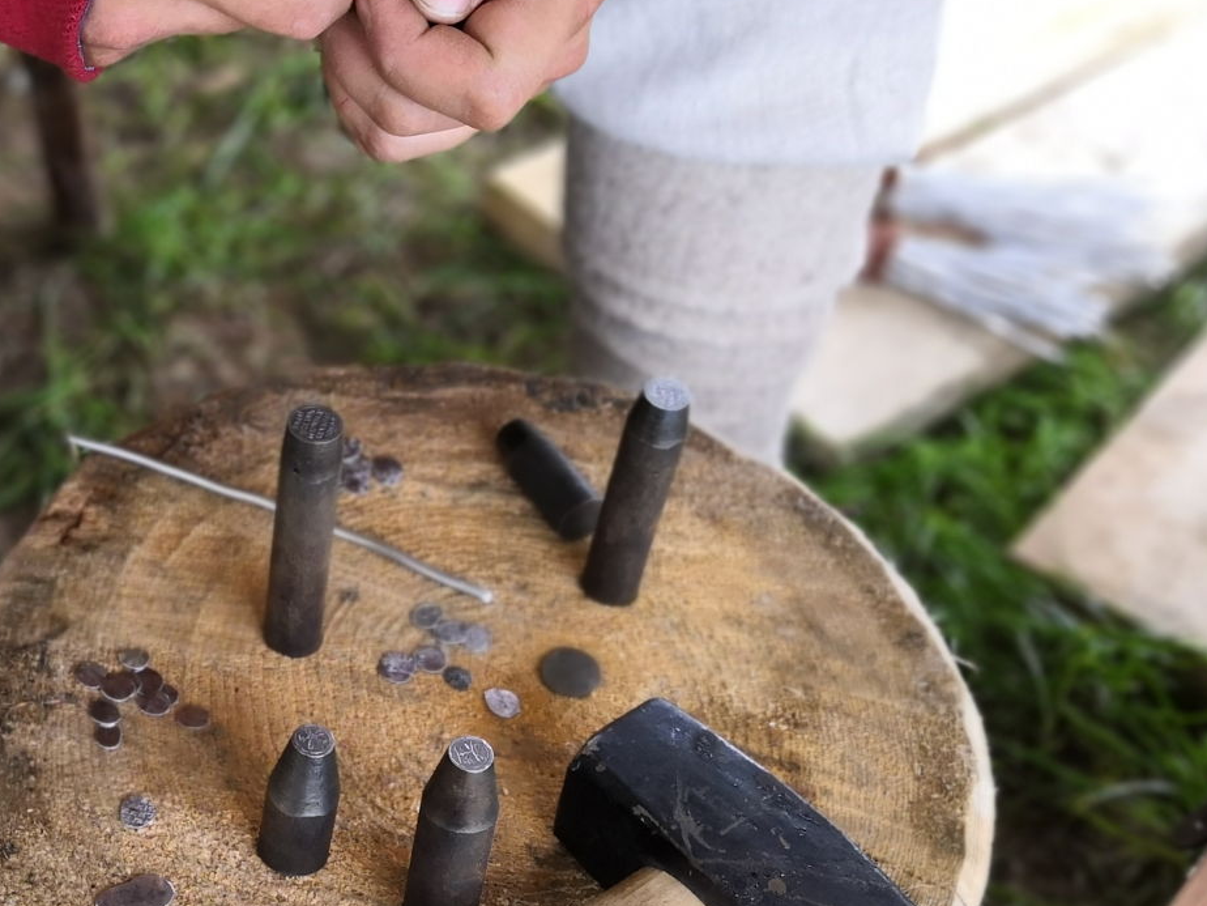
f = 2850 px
The real-world distance between the wooden plank near column 1095, row 0 and the thin metal wire near column 265, row 503 is approximately 1.0 m.
As for the thin metal wire and the wooden plank near column 1095, row 0, the farther away is the wooden plank.
Of the spot at column 912, row 340 and the spot at column 562, row 645, the one in front from the camera's view is the spot at column 562, row 645.
